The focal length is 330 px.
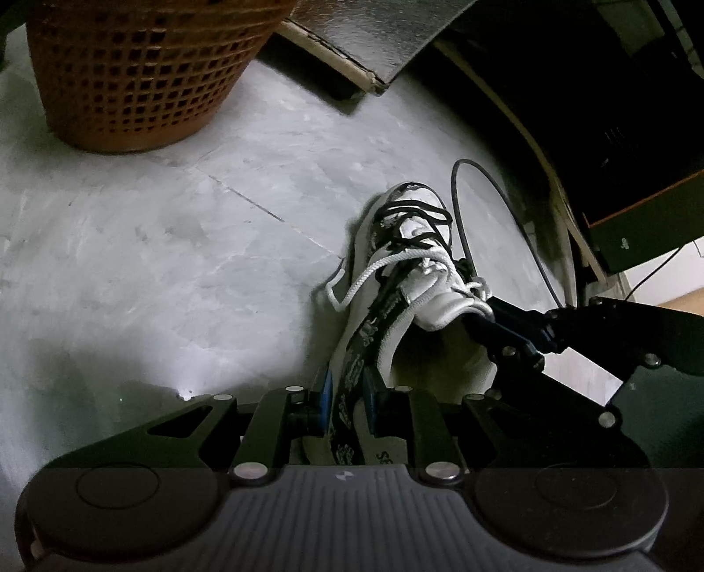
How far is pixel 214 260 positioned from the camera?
0.757ft

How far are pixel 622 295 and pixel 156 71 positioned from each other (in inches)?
40.25

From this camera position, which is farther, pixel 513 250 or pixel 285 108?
pixel 513 250

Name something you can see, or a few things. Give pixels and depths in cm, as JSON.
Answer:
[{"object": "floor", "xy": [175, 264], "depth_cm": 21.3}]

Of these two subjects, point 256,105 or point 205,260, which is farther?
point 256,105

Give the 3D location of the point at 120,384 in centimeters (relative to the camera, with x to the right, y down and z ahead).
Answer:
(-14.4, 5.8, 16.7)

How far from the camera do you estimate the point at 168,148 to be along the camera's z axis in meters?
0.230

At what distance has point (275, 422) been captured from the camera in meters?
0.082

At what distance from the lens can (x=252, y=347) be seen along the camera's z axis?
228 mm

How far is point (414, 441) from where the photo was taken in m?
0.073

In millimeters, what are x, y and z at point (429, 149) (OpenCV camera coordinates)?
(129, -224, 466)

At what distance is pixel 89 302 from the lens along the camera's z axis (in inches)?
6.64

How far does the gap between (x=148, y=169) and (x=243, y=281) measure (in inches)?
4.94

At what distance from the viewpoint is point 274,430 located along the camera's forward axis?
0.078 m

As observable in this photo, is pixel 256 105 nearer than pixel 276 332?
No

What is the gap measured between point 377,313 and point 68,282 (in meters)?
0.209

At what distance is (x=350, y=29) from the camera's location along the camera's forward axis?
27.2cm

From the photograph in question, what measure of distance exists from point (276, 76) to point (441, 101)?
405mm
